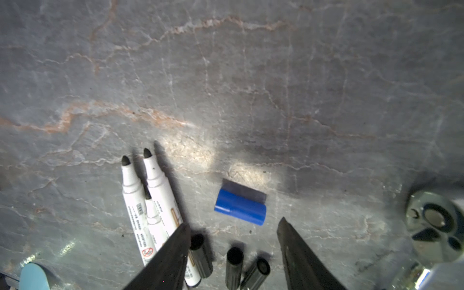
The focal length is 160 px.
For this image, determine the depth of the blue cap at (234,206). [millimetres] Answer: ~111 millimetres
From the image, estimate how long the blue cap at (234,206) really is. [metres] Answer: ~0.035 metres
